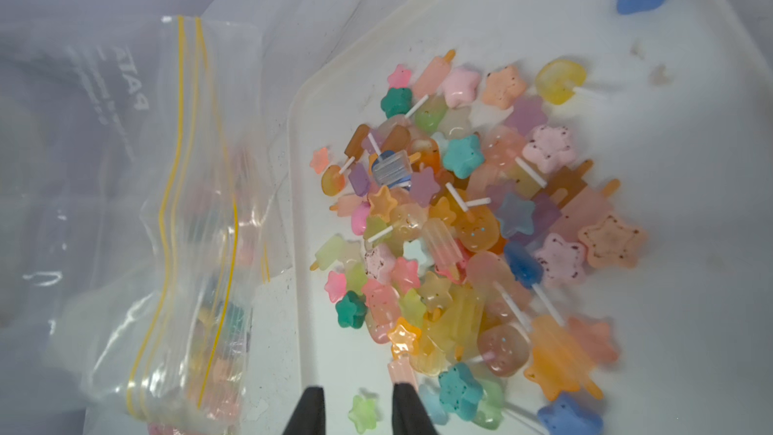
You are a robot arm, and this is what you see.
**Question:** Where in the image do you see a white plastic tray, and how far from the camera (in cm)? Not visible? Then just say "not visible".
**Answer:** (705, 182), 13.6 cm

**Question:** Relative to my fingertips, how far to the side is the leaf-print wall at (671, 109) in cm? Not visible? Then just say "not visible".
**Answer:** not visible

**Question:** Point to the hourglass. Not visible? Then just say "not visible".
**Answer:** not visible

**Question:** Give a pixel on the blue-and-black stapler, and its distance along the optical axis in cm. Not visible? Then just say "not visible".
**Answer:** not visible

